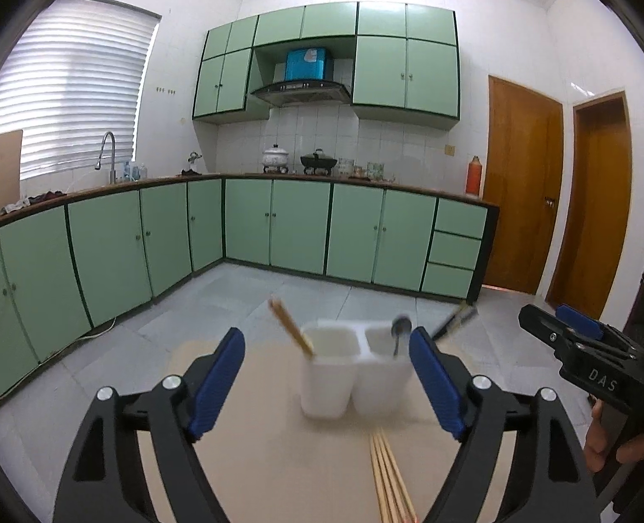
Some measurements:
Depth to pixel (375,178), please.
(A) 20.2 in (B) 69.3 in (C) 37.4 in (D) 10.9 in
(B)
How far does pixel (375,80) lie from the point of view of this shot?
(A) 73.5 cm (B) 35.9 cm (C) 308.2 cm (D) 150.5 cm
(D)
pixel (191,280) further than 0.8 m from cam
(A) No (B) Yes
(B)
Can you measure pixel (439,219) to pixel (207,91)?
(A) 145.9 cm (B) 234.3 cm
(B)
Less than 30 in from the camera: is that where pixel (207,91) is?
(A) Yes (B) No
(B)
